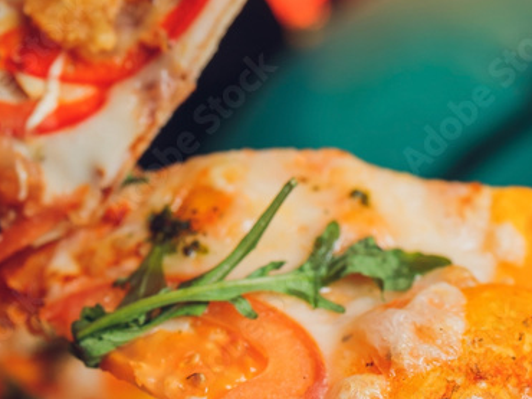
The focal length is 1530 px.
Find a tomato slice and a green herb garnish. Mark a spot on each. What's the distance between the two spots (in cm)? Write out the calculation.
Tomato slice: pixel (74, 69), depth ≈ 30.4 cm
Green herb garnish: pixel (236, 291), depth ≈ 27.8 cm
Gap across the image ≈ 5.3 cm
Depth gap = 30.4 - 27.8 = 2.6 cm
Distance = √(gap across the image² + depth gap²) = √(5.3² + 2.6²) = 5.9 cm
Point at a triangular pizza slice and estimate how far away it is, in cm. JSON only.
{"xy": [357, 340], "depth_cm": 27.5}
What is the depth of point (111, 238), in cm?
30.0
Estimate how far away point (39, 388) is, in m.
0.447
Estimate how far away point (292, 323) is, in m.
0.280
